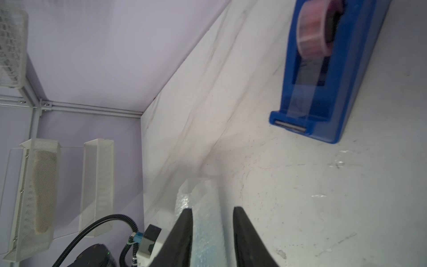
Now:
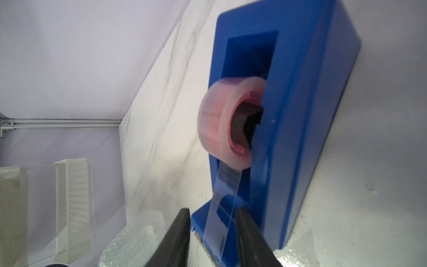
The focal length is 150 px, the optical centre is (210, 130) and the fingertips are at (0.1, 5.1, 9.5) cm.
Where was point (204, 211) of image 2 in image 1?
[285, 100]
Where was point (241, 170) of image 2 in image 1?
[324, 58]
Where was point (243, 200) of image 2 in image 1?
[320, 86]
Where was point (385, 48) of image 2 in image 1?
out of view
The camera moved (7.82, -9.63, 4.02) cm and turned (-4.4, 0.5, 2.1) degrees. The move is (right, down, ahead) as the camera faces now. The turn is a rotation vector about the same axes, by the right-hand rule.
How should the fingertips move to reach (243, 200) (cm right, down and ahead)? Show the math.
In image 1: (320, 86)
Lens distortion: small
With the camera's turn undone = (320, 86) rotated by (4.4, -0.5, -2.1) degrees = (319, 69)
Parallax in y = 69 - 200 = -131 px
Pixels from centre = 69 - 130 = -61 px
Depth = (focal length * move down - pixels from centre * move ahead) / parallax = (150 * (-9.63) - (-61) * 4.02) / (-131) = (-1444.5 - (-245.22)) / (-131) = -1199.28 / (-131) = 9.2 cm
Right of the camera ≈ 2.0 cm
Down from the camera ≈ 4.0 cm
From the fingertips = (right, down, depth) - fingertips = (2.0, 4.0, 9.2) - (0.1, 5.1, 9.5) = (1.9, -1.1, -0.3) cm
Between the fingers? maybe
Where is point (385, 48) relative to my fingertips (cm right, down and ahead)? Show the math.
In image 1: out of view, so can't triangulate
Depth ≈ 8.3 cm
Right of the camera ≈ 9.7 cm
Down from the camera ≈ -4.3 cm
From the fingertips = (right, down, depth) - fingertips = (9.7, -4.3, 8.3) - (0.1, 5.1, 9.5) = (9.6, -9.4, -1.2) cm
Between the fingers? no
